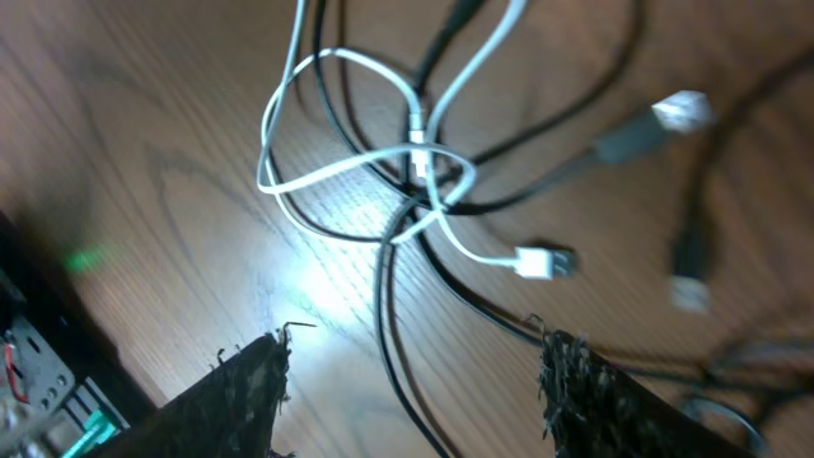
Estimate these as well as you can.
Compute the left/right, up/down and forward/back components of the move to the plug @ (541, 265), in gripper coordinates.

It's 6.7cm to the right, 3.0cm down and 10.5cm forward in the gripper's frame.

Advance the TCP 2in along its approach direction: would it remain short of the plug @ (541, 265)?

Yep.

